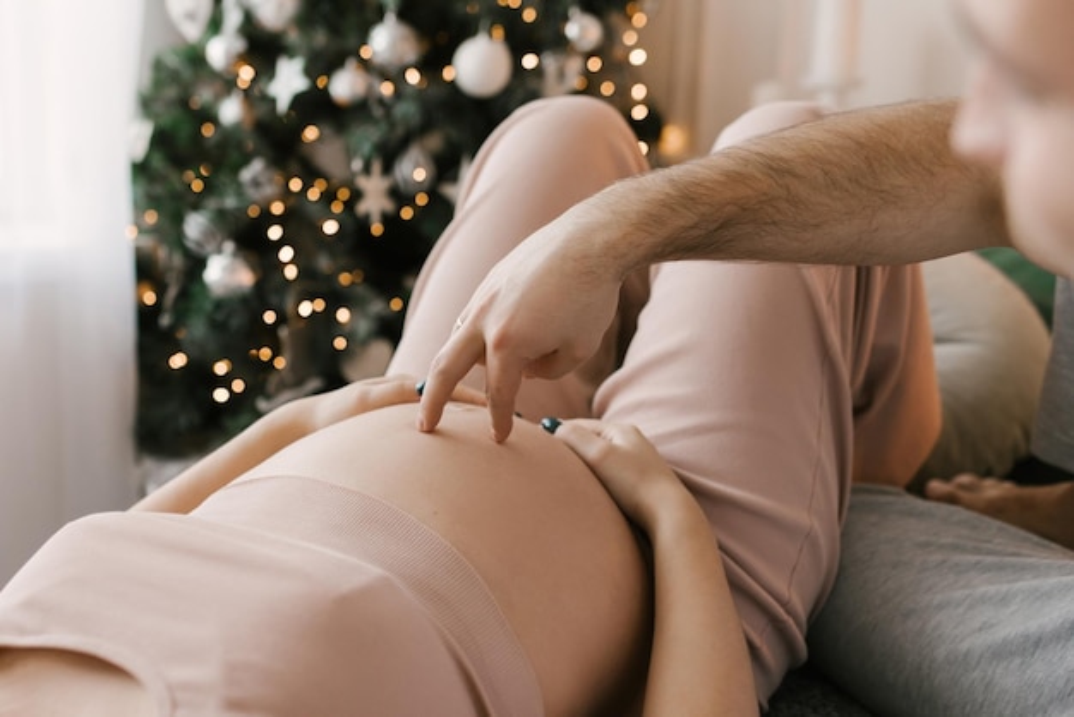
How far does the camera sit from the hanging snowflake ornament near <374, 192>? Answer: 274.6 cm
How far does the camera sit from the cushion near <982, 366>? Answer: 215.1 cm
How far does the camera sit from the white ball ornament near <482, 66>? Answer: 263.0 cm
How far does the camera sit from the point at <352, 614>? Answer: 124.3 cm
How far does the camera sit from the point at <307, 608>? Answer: 124.0 cm
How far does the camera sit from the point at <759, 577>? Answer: 156.8 cm
